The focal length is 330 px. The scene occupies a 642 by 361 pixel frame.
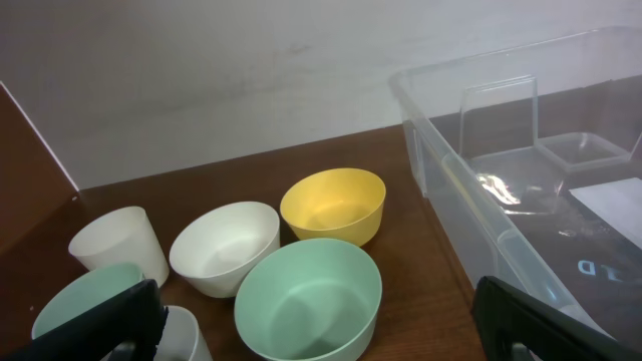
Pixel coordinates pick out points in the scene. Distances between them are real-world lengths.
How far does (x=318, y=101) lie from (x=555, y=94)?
0.36 meters

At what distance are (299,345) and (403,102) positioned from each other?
0.832ft

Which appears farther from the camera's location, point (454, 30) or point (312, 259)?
point (454, 30)

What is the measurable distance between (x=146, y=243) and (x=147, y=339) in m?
0.29

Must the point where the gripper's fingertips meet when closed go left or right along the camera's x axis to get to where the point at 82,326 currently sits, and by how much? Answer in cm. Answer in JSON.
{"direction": "left", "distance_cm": 4.8}

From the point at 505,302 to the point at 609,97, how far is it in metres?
0.47

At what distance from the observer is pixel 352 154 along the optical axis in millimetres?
551

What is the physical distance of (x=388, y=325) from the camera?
270 mm

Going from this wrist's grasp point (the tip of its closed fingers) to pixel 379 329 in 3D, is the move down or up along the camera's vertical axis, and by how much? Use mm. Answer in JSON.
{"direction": "down", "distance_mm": 89}

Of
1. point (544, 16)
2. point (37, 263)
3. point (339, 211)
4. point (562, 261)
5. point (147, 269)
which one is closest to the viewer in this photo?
point (562, 261)

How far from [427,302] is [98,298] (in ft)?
0.93

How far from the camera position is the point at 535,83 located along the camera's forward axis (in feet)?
1.36

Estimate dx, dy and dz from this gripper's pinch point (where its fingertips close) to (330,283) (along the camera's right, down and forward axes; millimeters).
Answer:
(9, 64, 217)

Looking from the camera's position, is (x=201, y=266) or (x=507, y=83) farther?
(x=507, y=83)

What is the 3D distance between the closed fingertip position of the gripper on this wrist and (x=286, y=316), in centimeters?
21.9

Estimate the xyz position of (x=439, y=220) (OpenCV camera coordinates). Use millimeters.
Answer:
(131, 43, 362)

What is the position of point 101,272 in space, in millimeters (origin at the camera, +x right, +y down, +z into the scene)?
(-190, 78, 277)

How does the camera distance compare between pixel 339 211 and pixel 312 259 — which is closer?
pixel 312 259

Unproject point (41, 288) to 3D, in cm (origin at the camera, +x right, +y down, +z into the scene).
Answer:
(-36.4, 13.9, 41.8)

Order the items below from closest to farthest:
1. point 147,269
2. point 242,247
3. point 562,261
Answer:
point 562,261 → point 147,269 → point 242,247

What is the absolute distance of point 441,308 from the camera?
0.895 feet

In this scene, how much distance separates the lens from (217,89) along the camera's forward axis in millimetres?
585

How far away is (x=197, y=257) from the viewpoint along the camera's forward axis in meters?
0.36

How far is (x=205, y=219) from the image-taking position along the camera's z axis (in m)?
0.38

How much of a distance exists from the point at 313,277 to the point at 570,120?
405mm

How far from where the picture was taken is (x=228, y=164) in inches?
24.64

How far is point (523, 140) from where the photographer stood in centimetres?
44.9
